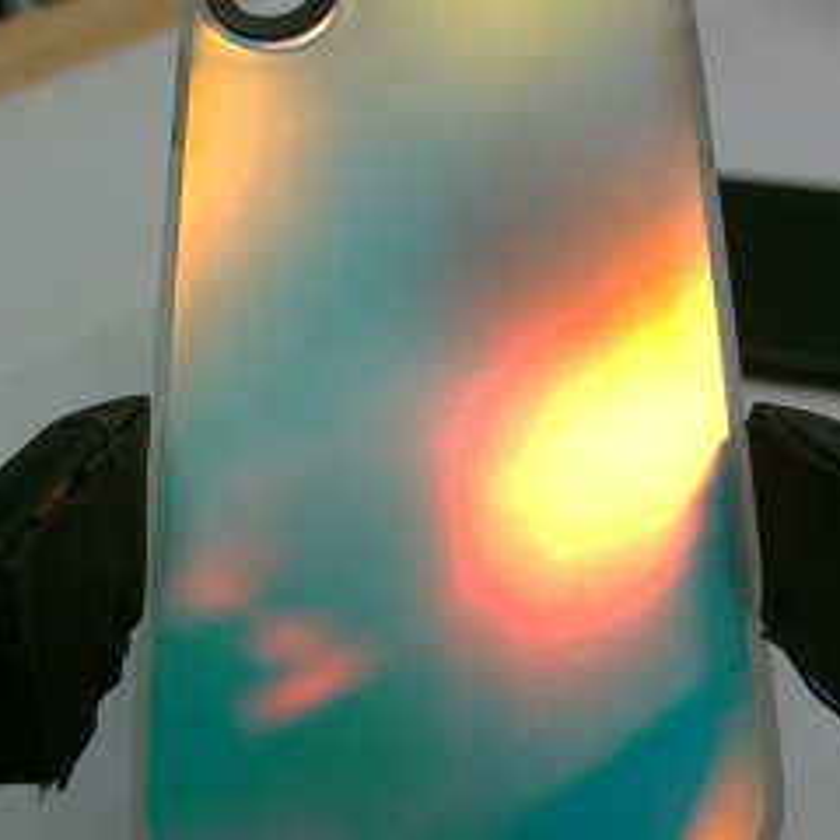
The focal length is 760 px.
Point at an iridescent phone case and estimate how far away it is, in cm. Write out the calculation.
Position in the image: (453, 656)
Edges: (166, 420), (733, 420)
Apparent span = 733 − 166 = 567 px
True span ≈ 6.3 cm
Distance = focal length × true span ÷ apparent span = 760 × 6.3 ÷ 567 = 8.4 cm
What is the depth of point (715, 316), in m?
0.086
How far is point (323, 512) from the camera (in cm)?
8.1
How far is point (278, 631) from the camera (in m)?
0.079
